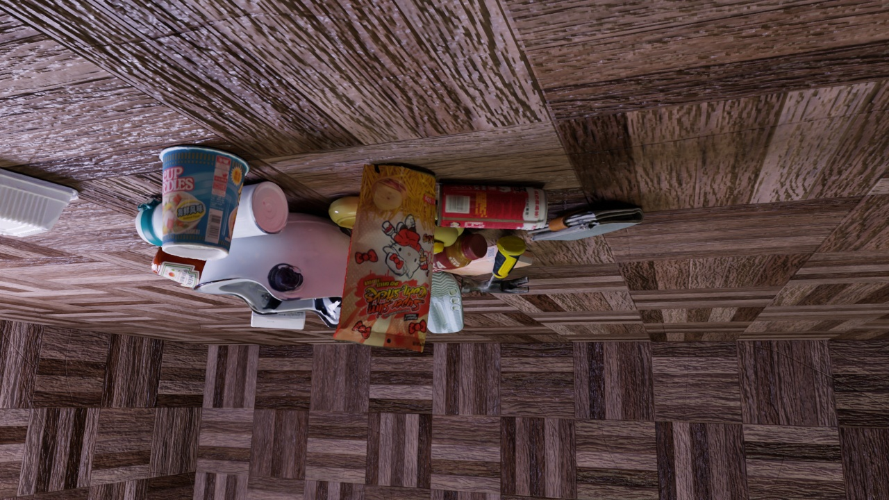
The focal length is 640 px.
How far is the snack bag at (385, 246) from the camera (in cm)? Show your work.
Edges: (408, 167), (378, 345)
Actual size parallel to the image plane: about 21.2 cm
Size in pixels = sqrt((408 - 378)^2 + (345 - 167)^2) = 181 px
Distance from the camera = focal length * actual size / size in pixels = 640 * 21.2 / 181 = 75.0 cm
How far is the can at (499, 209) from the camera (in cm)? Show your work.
Edges: (437, 204), (547, 209)
Actual size parallel to the image plane: about 13.7 cm
Size in pixels = sqrt((547 - 437)^2 + (209 - 204)^2) = 110 px
Distance from the camera = focal length * actual size / size in pixels = 640 * 13.7 / 110 = 79.7 cm
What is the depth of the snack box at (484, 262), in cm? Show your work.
Edges: (435, 270), (530, 252)
Actual size parallel to the image plane: about 17.7 cm
Size in pixels = sqrt((530 - 435)^2 + (270 - 252)^2) = 97 px
Distance from the camera = focal length * actual size / size in pixels = 640 * 17.7 / 97 = 116.8 cm
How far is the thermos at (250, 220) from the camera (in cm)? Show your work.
Edges: (135, 224), (287, 205)
Actual size parallel to the image plane: about 20.3 cm
Size in pixels = sqrt((287 - 135)^2 + (224 - 205)^2) = 153 px
Distance from the camera = focal length * actual size / size in pixels = 640 * 20.3 / 153 = 84.9 cm
